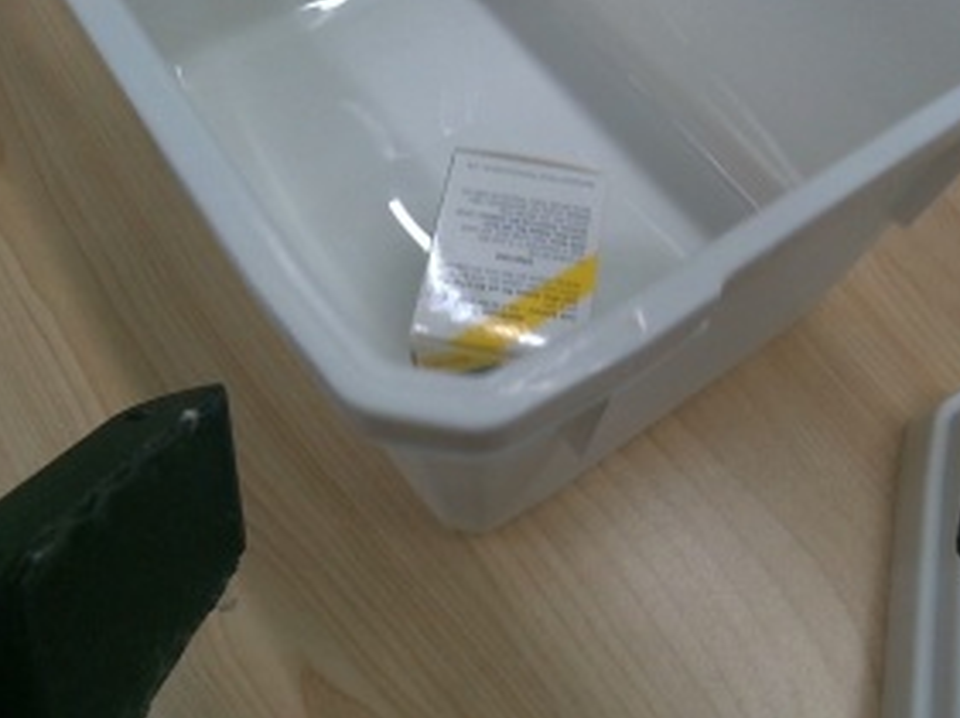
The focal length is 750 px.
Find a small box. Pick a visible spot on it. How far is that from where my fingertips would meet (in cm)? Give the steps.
Where the fingertips would meet: pixel (590, 408), depth: about 11.2 cm
Small box: pixel (510, 282), depth: about 20.0 cm
Ahead = object depth - fingertip depth = 20.0 - 11.2 = 8.8 cm
Right of the fingertips: about -1.4 cm
Down from the fingertips: about -2.9 cm
Distance = sqrt(ahead^2 + right^2 + down^2) = sqrt(8.8^2 + (-1.4)^2 + (-2.9)^2) = 9.4 cm
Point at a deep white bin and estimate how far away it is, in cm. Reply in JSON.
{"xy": [616, 87], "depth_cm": 29.3}
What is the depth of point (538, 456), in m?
0.180
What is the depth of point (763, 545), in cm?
22.1
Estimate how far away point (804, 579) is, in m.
0.218
